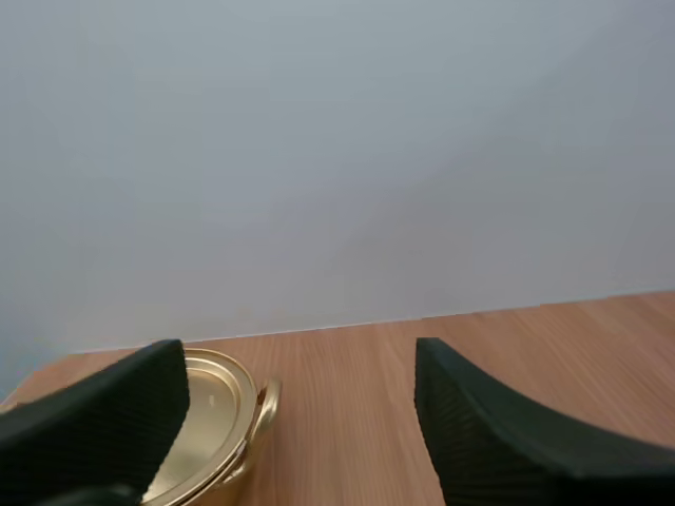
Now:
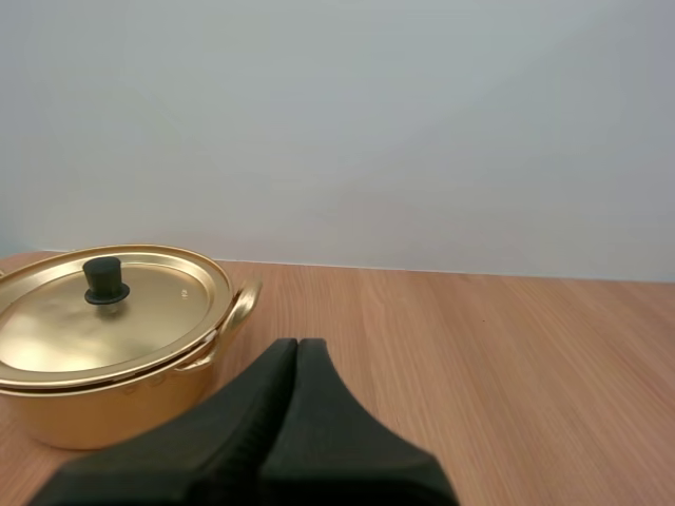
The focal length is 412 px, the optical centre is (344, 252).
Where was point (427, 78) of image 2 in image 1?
[412, 139]
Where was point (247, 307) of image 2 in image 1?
[272, 412]
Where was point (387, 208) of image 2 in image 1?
[393, 263]
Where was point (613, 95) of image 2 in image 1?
[597, 124]
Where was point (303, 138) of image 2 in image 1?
[302, 213]
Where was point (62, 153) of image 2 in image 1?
[82, 262]
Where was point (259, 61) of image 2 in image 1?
[251, 152]
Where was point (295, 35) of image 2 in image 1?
[280, 123]
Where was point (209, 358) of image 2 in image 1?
[243, 467]
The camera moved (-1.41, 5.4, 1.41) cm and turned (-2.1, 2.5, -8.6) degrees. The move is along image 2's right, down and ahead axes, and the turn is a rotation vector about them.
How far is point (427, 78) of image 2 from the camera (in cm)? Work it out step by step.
In image 1: (412, 139)
Lens distortion: small
Corrected for the turn = (412, 139) rotated by (2.1, -2.5, 8.6) degrees = (412, 134)
Disparity in y = 134 - 78 = 56 px
Pixels from centre = 134 - 252 = -118 px
Depth = (focal length * move down - pixels from centre * move ahead) / disparity = (412 * 5.4 - (-118) * 1.41) / 56 = (2224.8 - (-166.38)) / 56 = 2391.18 / 56 = 42.7 cm
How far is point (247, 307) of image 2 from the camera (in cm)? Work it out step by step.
In image 1: (272, 412)
Lens distortion: small
Corrected for the turn = (272, 412) rotated by (2.1, -2.5, 8.6) degrees = (232, 383)
Disparity in y = 383 - 307 = 76 px
Pixels from centre = 383 - 252 = 131 px
Depth = (focal length * move down - pixels from centre * move ahead) / disparity = (412 * 5.4 - 131 * 1.41) / 76 = (2224.8 - 184.71) / 76 = 2040.09 / 76 = 26.8 cm
